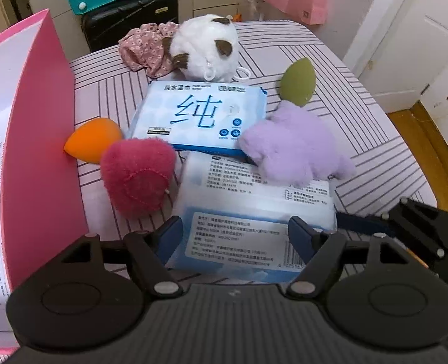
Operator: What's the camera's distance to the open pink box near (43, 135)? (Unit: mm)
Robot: Roughly 131 millimetres from the viewpoint.
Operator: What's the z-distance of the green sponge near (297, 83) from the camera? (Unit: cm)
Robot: Roughly 22.6 centimetres.
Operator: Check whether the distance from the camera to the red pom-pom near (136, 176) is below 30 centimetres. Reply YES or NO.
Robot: YES.
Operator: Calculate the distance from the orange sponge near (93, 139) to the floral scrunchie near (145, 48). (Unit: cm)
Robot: I get 12.7 centimetres.
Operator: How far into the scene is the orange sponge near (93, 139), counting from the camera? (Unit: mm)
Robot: Its depth is about 171 millimetres.
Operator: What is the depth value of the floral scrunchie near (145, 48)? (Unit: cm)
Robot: 22.2 centimetres.
